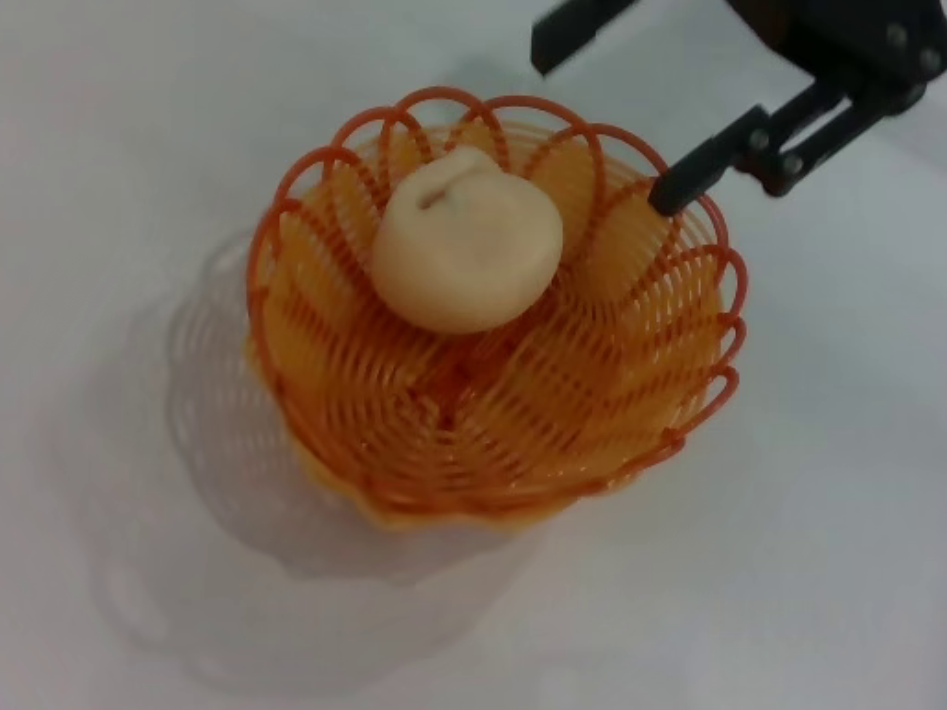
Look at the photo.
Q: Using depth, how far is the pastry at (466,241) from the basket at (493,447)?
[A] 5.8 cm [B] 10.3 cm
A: A
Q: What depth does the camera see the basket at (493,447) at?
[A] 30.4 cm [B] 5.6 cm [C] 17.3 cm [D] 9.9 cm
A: A
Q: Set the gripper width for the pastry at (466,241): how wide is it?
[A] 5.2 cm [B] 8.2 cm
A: A
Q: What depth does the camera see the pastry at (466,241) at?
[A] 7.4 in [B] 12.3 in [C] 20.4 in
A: B
